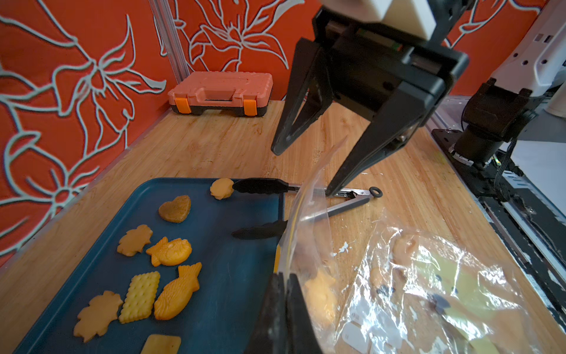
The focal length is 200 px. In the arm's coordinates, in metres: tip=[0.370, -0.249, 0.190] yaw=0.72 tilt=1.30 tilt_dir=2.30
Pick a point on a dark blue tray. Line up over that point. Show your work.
Dark blue tray: pixel (213, 326)
Going straight down, the gripper lands at: (286, 283)
Error right in the image ≈ -0.090 m
Error up in the image ≈ 0.018 m, after correcting for the viewing angle (in raw pixels, the point is below the landing spot)
Image right, in the arm's axes = (cos(yaw), sin(yaw)) = (cos(0.72), sin(0.72)) = (0.752, 0.659)
Image up, in the arm's axes = (-sin(yaw), cos(yaw)) = (-0.659, 0.752)
Move = error right × image right + error up × image up = -0.090 × (0.752, 0.659) + 0.018 × (-0.659, 0.752) = (-0.080, -0.046) m
Goal = tip + move = (0.370, -0.249) + (-0.080, -0.046) = (0.290, -0.295) m
Length of the move = √((-0.080)² + (-0.046)²) = 0.092 m
Already lined up (within 0.02 m)? 0.092 ≥ 0.02, so no
